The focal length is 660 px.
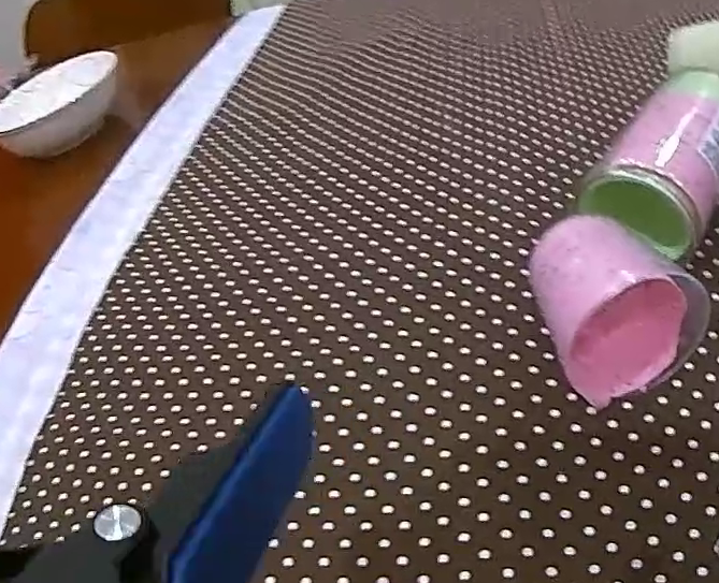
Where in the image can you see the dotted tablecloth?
(377,262)

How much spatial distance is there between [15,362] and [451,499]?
0.307 meters

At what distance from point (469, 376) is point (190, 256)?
219 mm

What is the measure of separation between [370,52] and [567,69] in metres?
0.204

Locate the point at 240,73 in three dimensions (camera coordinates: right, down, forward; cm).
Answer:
(-13.4, -22.2, 66.4)

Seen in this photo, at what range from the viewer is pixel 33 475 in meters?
0.329

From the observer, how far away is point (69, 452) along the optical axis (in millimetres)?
335

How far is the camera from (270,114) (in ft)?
1.857

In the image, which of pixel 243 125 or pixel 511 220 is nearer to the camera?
pixel 511 220

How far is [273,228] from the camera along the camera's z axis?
43.6 cm

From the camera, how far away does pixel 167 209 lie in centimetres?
48.9

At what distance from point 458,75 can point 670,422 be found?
377mm

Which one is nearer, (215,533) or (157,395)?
(215,533)

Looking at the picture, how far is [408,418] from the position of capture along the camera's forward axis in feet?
0.978

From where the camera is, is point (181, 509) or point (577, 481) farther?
point (577, 481)

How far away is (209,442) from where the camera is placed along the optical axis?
317mm

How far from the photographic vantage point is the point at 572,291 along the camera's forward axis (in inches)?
10.20

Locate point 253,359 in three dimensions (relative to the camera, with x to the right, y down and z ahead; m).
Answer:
(-0.058, 0.036, 0.352)
